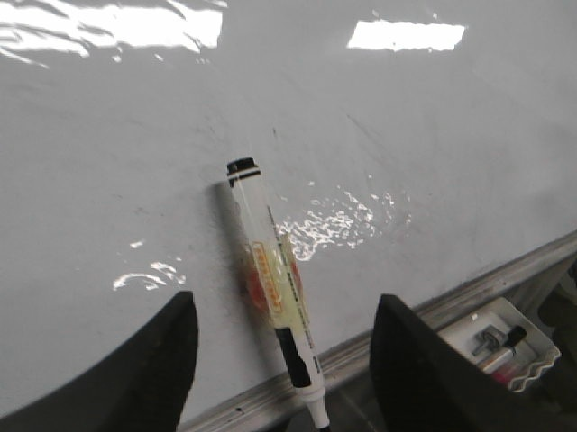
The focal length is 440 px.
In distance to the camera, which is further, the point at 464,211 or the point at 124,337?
the point at 464,211

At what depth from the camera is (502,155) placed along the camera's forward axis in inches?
14.55

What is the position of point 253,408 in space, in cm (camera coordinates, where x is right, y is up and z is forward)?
(-1.6, -9.4, 20.0)

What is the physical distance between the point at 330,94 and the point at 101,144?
0.438ft

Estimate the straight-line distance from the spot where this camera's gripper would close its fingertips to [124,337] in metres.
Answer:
0.089

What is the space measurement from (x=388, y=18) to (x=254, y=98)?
0.138m

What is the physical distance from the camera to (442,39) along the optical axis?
33.9 cm

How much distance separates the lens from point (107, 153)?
0.181 metres

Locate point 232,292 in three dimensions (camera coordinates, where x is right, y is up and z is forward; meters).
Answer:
(-0.026, -0.043, 0.202)

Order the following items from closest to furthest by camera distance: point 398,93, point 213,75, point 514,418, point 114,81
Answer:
point 514,418
point 114,81
point 213,75
point 398,93

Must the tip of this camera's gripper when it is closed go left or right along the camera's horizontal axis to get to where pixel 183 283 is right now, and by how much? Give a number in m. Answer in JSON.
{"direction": "left", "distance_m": 0.045}

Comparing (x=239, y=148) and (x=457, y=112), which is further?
(x=457, y=112)

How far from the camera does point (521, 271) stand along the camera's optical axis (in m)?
0.360

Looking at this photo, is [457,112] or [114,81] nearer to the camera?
[114,81]

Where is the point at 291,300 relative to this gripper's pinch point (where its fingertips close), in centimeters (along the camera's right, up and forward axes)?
(0.2, -1.2, 7.9)

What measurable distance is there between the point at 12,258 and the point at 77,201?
0.096 ft

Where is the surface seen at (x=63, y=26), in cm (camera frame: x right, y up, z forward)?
(-9.0, 6.8, 17.8)

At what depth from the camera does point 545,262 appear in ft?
1.259

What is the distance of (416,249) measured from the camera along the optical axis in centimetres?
28.3

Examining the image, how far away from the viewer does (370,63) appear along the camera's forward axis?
0.288 meters

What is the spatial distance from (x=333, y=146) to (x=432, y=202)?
97 millimetres

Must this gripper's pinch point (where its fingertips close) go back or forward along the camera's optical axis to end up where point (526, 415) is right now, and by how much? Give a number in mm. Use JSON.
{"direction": "back", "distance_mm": 49}

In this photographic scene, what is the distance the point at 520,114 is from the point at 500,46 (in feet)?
0.202

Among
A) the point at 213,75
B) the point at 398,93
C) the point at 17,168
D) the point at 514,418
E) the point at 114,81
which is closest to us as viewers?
the point at 514,418

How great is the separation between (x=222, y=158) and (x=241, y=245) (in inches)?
1.64

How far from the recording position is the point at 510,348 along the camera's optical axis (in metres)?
0.502

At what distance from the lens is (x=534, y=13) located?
42.8 cm
